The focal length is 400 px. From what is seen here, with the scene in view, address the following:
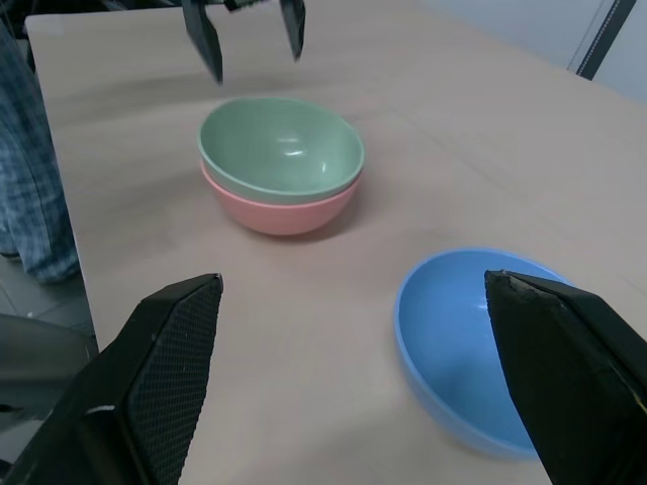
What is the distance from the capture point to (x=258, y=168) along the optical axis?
1.199ft

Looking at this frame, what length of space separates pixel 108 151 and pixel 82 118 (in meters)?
0.079

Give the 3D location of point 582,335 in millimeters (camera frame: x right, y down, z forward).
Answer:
(45, 16, 66)

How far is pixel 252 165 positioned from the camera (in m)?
0.361

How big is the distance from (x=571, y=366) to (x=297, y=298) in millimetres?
227

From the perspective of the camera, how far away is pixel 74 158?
15.22 inches

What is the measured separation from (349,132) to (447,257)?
5.82 inches

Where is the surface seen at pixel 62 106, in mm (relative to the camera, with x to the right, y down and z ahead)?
(-292, -155, 454)

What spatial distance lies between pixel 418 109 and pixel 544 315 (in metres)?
0.482

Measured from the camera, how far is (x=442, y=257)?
0.247 meters

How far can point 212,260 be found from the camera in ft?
1.000

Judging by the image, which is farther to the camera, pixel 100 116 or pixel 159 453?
pixel 100 116

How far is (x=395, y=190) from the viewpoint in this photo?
1.264 feet

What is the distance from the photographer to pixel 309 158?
37.6cm

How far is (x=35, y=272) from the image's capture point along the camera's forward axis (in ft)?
3.660

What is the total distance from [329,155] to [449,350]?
0.654 feet

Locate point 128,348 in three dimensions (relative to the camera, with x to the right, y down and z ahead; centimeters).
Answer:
(-3.0, 1.7, 6.4)

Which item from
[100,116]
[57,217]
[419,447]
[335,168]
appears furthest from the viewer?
[57,217]

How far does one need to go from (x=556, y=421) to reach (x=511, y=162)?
1.411 feet

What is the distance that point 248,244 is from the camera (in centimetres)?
31.9

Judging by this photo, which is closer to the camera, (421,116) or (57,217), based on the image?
(421,116)

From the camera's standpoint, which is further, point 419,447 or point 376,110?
point 376,110

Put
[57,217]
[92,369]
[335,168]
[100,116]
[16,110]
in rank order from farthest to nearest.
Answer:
1. [57,217]
2. [16,110]
3. [100,116]
4. [335,168]
5. [92,369]
